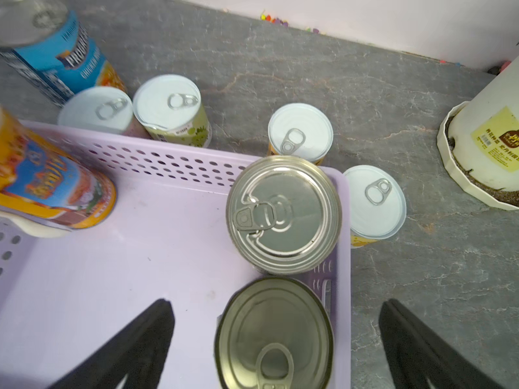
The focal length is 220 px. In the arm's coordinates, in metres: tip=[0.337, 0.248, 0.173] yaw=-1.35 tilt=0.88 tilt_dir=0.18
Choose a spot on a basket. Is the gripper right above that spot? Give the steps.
Basket: pixel (114, 269)
Going straight down, the gripper lands at: (271, 306)
Gap right in the picture ≈ -0.167 m
Gap up in the picture ≈ 0.027 m
Picture right, in the arm's axes = (cos(yaw), sin(yaw)) = (cos(-1.35), sin(-1.35)) = (0.219, -0.976)
Picture up, in the arm's axes = (-sin(yaw), cos(yaw)) = (0.976, 0.219)
Move = gap right × picture right + gap up × picture up = -0.167 × (0.219, -0.976) + 0.027 × (0.976, 0.219) = (-0.010, 0.169) m
Target = tip + move = (0.337, 0.248) + (-0.010, 0.169) = (0.327, 0.417) m
Length of the move = √((-0.010)² + 0.169²) = 0.169 m
Lined up (within 0.02 m)? 0.169 ≥ 0.02, so no
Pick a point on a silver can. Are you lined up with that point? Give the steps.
Silver can: pixel (273, 337)
Going straight down, the gripper lands at: (271, 306)
Gap right in the picture ≈ 0.002 m
Gap up in the picture ≈ -0.016 m
Picture right, in the arm's axes = (cos(yaw), sin(yaw)) = (cos(-1.35), sin(-1.35)) = (0.219, -0.976)
Picture up, in the arm's axes = (-sin(yaw), cos(yaw)) = (0.976, 0.219)
Move = gap right × picture right + gap up × picture up = 0.002 × (0.219, -0.976) + (-0.016) × (0.976, 0.219) = (-0.015, -0.005) m
Target = tip + move = (0.337, 0.248) + (-0.015, -0.005) = (0.322, 0.243) m
Length of the move = √((-0.015)² + (-0.005)²) = 0.016 m
Lined up (within 0.02 m)? 0.016 < 0.02, so yes
